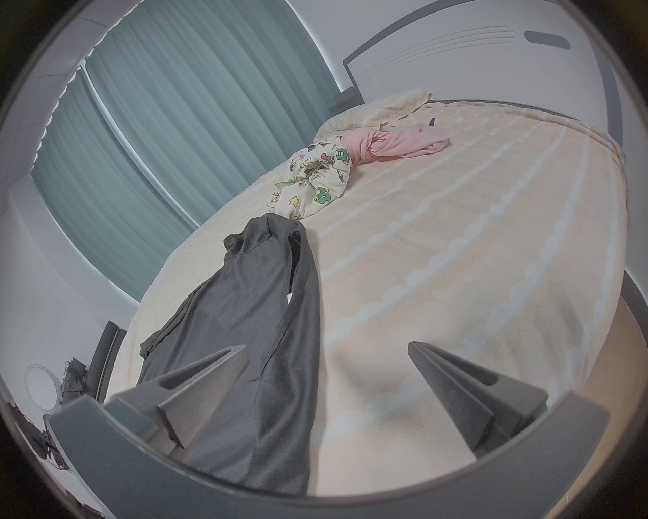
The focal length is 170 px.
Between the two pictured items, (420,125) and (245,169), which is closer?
(420,125)

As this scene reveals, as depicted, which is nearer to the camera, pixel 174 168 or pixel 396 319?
pixel 396 319

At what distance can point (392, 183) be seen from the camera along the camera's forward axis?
0.285 metres

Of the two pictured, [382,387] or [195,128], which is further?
[195,128]

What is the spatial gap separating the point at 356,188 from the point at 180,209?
1.739 m

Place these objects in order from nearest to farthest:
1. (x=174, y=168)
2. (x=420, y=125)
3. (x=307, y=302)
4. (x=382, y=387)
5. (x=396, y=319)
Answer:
(x=382, y=387) < (x=396, y=319) < (x=307, y=302) < (x=420, y=125) < (x=174, y=168)

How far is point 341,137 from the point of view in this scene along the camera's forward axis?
40.7 cm

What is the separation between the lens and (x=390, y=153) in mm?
335

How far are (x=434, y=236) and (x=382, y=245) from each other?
62mm

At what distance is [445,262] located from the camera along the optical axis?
151 millimetres

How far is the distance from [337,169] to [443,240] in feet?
0.796

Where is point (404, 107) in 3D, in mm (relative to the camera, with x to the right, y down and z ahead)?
(362, -673, 580)

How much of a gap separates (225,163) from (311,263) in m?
1.562

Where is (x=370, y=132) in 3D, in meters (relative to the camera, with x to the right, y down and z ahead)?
(0.112, -0.303, 0.355)

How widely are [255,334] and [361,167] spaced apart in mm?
423

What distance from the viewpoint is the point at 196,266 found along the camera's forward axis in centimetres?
52.7

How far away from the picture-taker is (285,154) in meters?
1.397

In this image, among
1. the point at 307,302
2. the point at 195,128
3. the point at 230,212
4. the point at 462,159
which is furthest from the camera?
the point at 195,128

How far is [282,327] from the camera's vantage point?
0.591 feet

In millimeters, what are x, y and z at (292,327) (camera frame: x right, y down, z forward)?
(-33, 73, 179)

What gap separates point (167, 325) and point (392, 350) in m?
0.512

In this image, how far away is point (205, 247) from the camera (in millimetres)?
626

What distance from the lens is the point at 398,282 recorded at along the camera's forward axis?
6.48 inches
